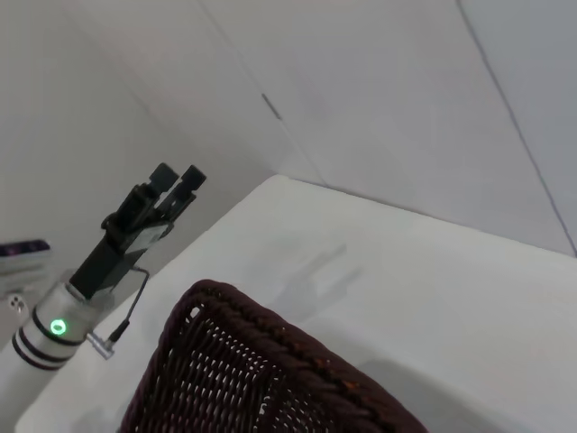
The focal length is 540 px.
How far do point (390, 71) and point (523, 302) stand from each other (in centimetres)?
20.8

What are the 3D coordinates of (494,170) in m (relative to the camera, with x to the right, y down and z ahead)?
(0.156, -0.037, 0.428)

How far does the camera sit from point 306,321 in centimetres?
56.7

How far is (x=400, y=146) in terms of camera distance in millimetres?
516

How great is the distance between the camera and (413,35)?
380mm

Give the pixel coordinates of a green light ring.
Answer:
(58, 328)

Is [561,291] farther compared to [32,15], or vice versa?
[32,15]

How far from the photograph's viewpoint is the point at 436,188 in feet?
1.72

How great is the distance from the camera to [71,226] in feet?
3.41

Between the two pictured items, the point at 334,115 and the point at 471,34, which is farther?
the point at 334,115

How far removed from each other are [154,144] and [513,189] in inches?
32.35

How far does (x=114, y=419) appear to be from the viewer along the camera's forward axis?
2.089ft

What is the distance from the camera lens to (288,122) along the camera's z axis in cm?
68.8

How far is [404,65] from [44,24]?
0.78 metres

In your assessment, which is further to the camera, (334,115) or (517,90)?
(334,115)

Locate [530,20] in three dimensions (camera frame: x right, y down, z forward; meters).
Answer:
(0.126, -0.106, 0.295)

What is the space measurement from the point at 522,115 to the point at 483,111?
0.03m

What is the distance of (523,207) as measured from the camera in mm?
436
